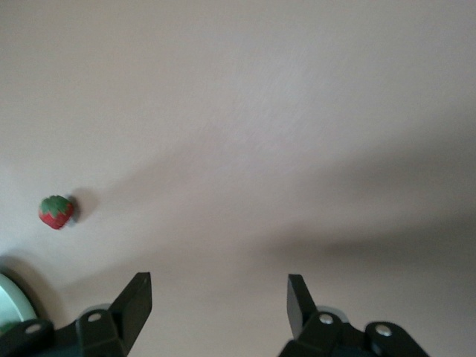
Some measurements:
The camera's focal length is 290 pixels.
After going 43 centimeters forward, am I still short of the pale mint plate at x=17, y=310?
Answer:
No.
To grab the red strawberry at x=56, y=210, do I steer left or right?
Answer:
I'd say left.
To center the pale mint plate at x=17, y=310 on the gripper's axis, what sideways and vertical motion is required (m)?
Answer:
The in-plane displacement from the gripper axis to the pale mint plate at x=17, y=310 amounts to 0.286 meters to the left and 0.141 meters down.
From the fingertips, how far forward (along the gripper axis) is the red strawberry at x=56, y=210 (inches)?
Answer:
6.7 inches forward.
